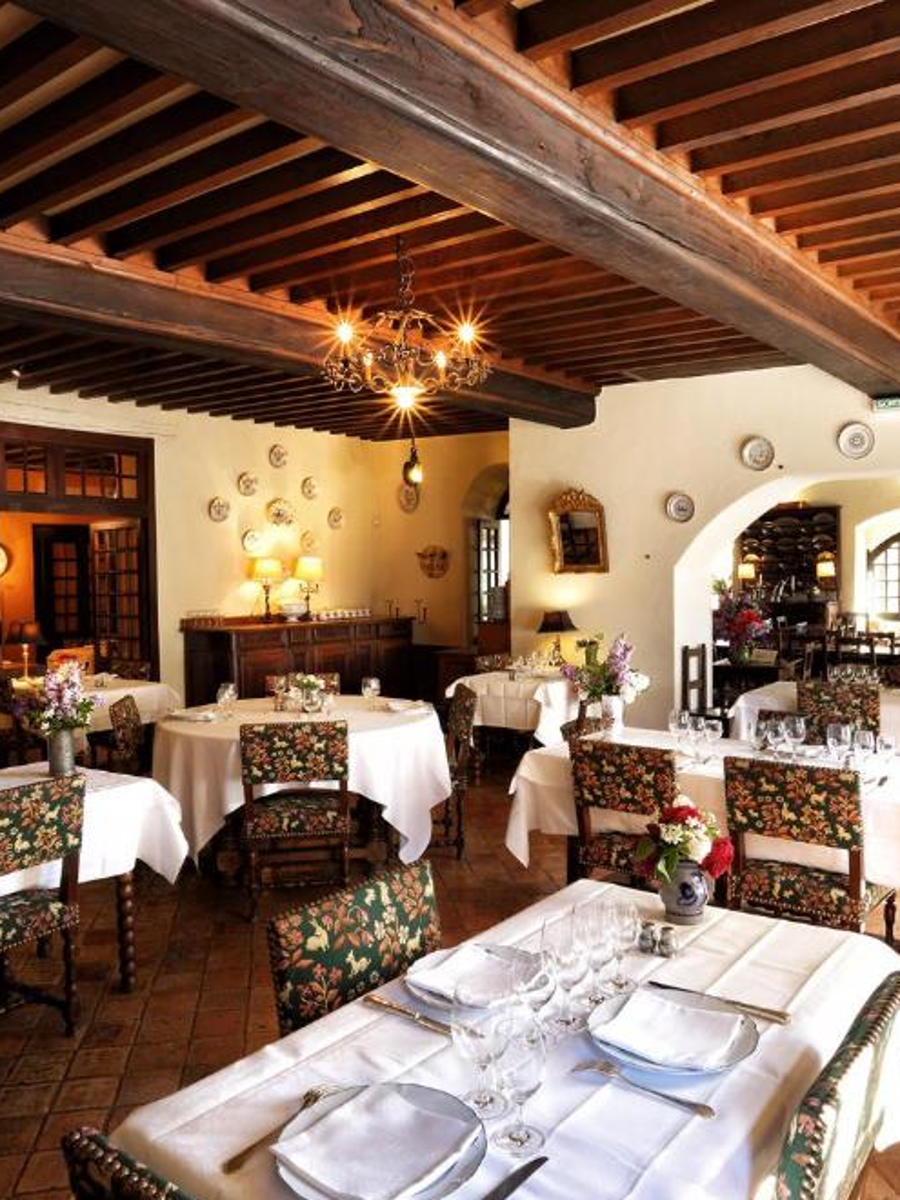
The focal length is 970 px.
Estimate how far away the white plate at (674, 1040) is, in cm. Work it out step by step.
Edges: (590, 1016), (753, 1053)
True size ≈ 30.4 cm
Apparent size = sqrt((753 - 590)^2 + (1053 - 1016)^2) = 167 px
Distance = focal length * true size / apparent size = 970 * 30.4 / 167 = 176.6 cm
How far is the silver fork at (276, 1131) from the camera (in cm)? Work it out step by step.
Edges: (222, 1171), (328, 1086)
True size ≈ 21.5 cm
Apparent size = sqrt((328 - 222)^2 + (1171 - 1086)^2) = 136 px
Distance = focal length * true size / apparent size = 970 * 21.5 / 136 = 153.3 cm
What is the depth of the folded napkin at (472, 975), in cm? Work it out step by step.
Edges: (409, 967), (534, 980)
True size ≈ 26.4 cm
Apparent size = sqrt((534 - 409)^2 + (980 - 967)^2) = 126 px
Distance = focal length * true size / apparent size = 970 * 26.4 / 126 = 203.2 cm
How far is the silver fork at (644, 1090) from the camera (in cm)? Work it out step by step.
Edges: (580, 1063), (717, 1112)
True size ≈ 25.2 cm
Apparent size = sqrt((717 - 580)^2 + (1112 - 1063)^2) = 145 px
Distance = focal length * true size / apparent size = 970 * 25.2 / 145 = 168.6 cm
